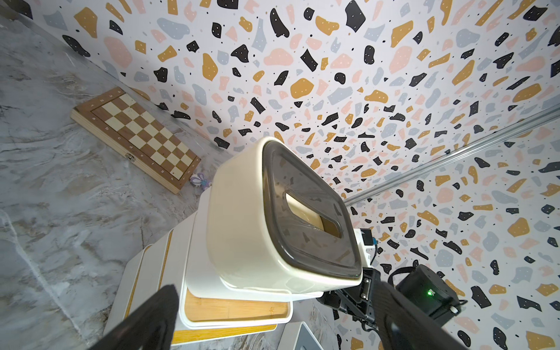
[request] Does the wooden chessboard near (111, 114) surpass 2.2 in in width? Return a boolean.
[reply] true
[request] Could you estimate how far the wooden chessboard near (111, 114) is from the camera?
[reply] 42.2 cm
